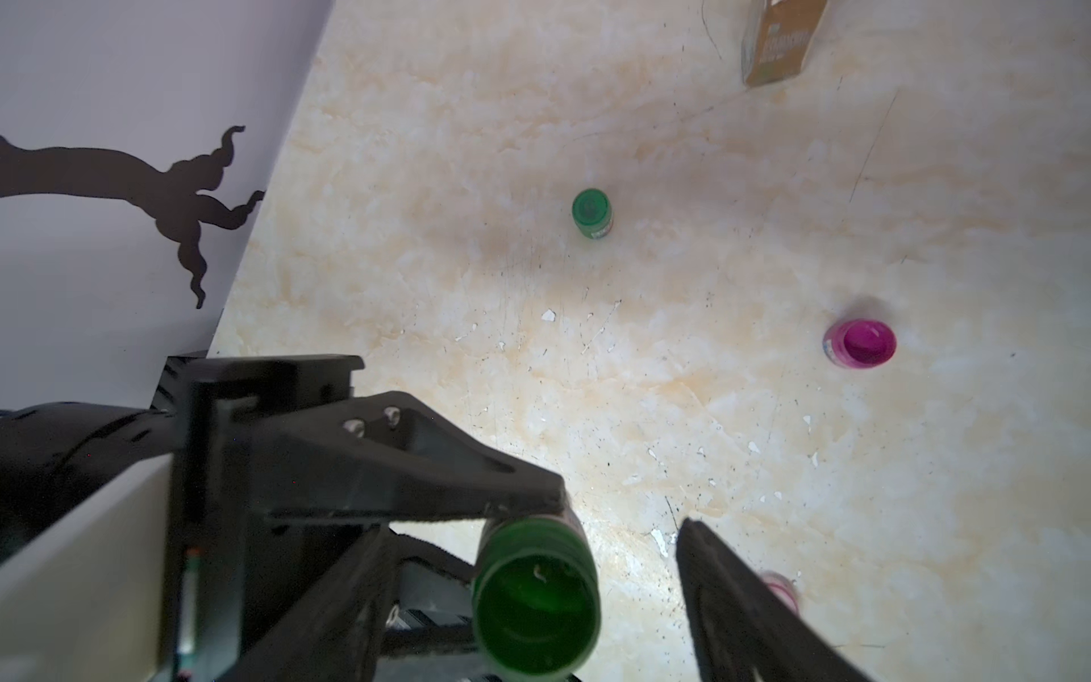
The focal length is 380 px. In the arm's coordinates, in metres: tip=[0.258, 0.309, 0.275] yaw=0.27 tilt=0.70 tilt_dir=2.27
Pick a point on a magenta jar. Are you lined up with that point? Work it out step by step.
Magenta jar: pixel (858, 342)
Going straight down, the gripper lands at: (534, 546)
Offset right in the picture ≈ 0.160 m
Offset up in the picture ≈ 0.071 m
Picture right, in the arm's axes = (cos(yaw), sin(yaw)) = (cos(0.27), sin(0.27)) = (0.964, 0.267)
Picture up, in the arm's axes = (-sin(yaw), cos(yaw)) = (-0.267, 0.964)
Move = offset right × picture right + offset up × picture up = 0.160 × (0.964, 0.267) + 0.071 × (-0.267, 0.964) = (0.135, 0.111) m
Target = tip + move = (0.258, 0.309) + (0.135, 0.111) = (0.393, 0.420) m
Distance to move = √(0.135² + 0.111²) = 0.175 m
Lined up (within 0.02 m)? 0.175 ≥ 0.02, so no
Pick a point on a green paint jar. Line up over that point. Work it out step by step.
Green paint jar: pixel (592, 211)
Going straight down, the gripper lands at: (534, 546)
Offset right in the picture ≈ -0.022 m (as if seen from straight overhead; perspective puts the point's pixel right of the landing spot)
Offset up in the picture ≈ 0.183 m
Picture right, in the arm's axes = (cos(yaw), sin(yaw)) = (cos(0.27), sin(0.27)) = (0.964, 0.267)
Picture up, in the arm's axes = (-sin(yaw), cos(yaw)) = (-0.267, 0.964)
Move = offset right × picture right + offset up × picture up = -0.022 × (0.964, 0.267) + 0.183 × (-0.267, 0.964) = (-0.070, 0.171) m
Target = tip + move = (0.258, 0.309) + (-0.070, 0.171) = (0.188, 0.480) m
Distance to move = √((-0.070)² + 0.171²) = 0.185 m
Already lined up (within 0.02 m)? 0.185 ≥ 0.02, so no
